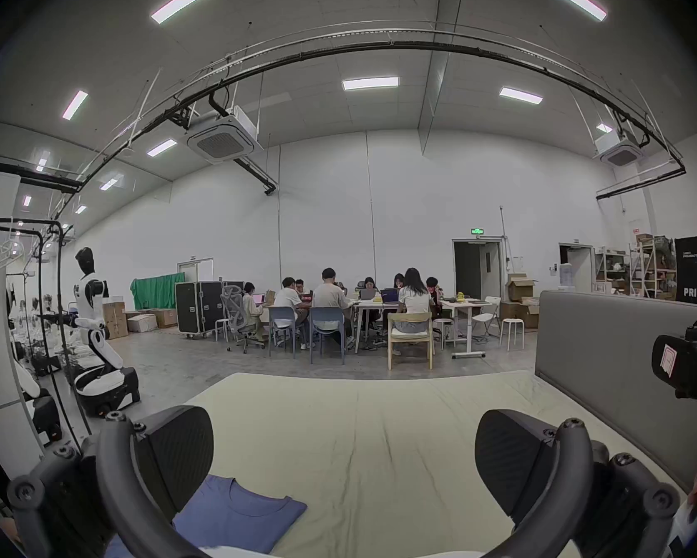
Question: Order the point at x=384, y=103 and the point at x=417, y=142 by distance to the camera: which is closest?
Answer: point at x=384, y=103

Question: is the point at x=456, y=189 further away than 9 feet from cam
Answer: yes

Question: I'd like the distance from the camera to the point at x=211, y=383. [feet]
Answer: 7.6

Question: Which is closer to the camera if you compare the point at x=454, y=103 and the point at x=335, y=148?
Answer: point at x=454, y=103

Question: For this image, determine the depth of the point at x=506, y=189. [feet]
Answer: 18.7

